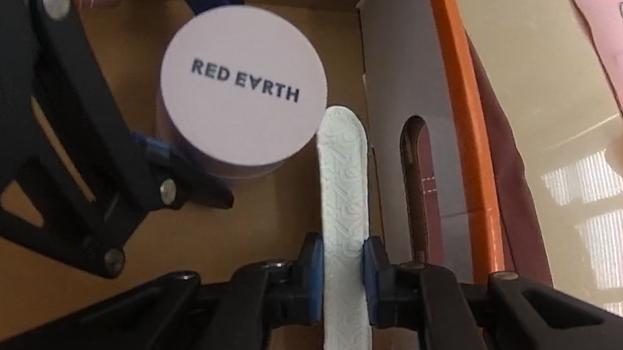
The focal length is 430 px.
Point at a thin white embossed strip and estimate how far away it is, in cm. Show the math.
Position in the image: (342, 189)
Edges: (321, 234), (368, 233)
Apparent size = sqrt((368 - 321)**2 + (234 - 233)**2) = 47 px
Actual size ~ 1.6 cm
Distance from the camera = focal length * actual size / apparent size = 430 * 1.6 / 47 = 14.6 cm
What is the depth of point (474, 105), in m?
0.141
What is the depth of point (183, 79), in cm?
12.2
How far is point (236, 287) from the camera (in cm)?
8.5
